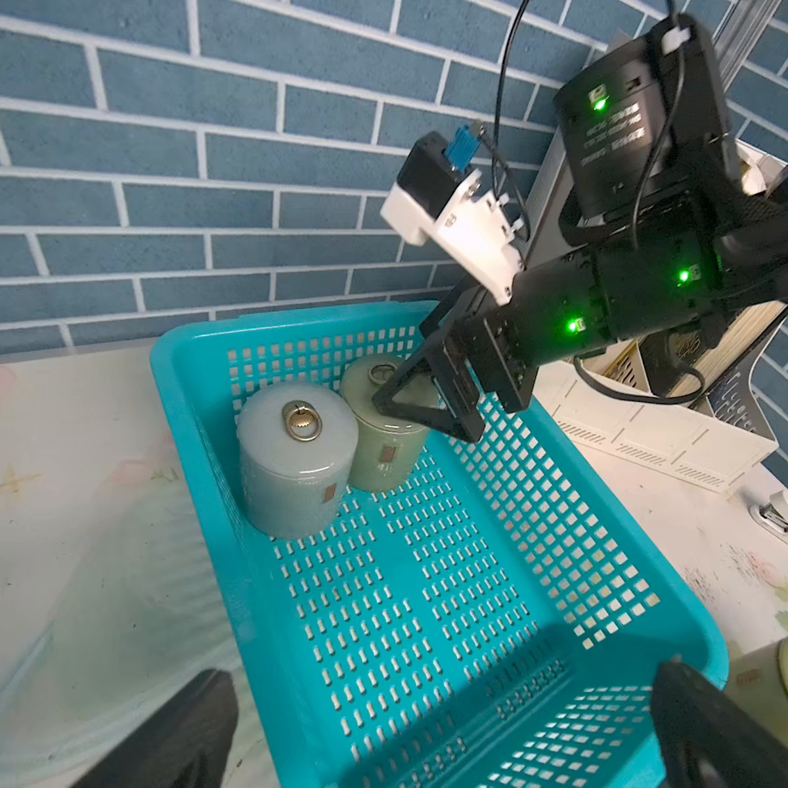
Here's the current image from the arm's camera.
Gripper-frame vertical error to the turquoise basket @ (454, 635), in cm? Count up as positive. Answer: -20.0
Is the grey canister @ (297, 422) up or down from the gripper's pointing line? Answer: down
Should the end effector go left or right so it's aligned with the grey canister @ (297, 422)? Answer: left
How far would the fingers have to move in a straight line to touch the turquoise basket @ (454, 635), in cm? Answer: 26.2
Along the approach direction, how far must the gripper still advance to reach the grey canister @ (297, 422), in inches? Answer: 7.8
